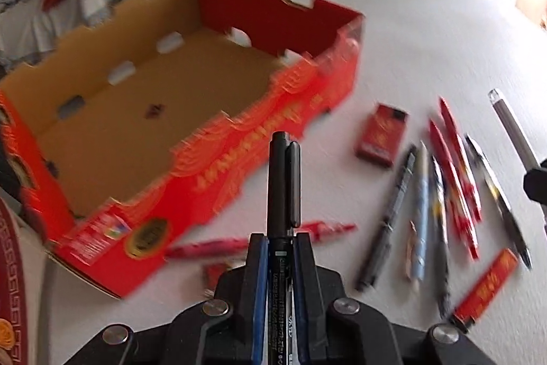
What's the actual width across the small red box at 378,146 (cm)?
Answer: I'd put it at 3 cm.
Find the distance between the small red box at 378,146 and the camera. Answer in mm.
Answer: The depth is 262 mm.
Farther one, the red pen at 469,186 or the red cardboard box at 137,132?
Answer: The red cardboard box is further.
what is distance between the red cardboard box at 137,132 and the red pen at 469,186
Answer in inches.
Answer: approx 12 in
